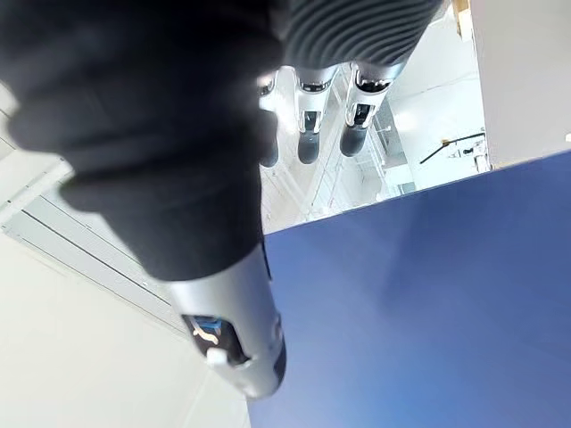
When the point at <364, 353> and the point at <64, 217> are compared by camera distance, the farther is the point at <64, 217>.
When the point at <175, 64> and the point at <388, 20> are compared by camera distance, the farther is the point at <388, 20>.
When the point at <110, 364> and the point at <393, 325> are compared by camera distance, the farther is the point at <110, 364>.
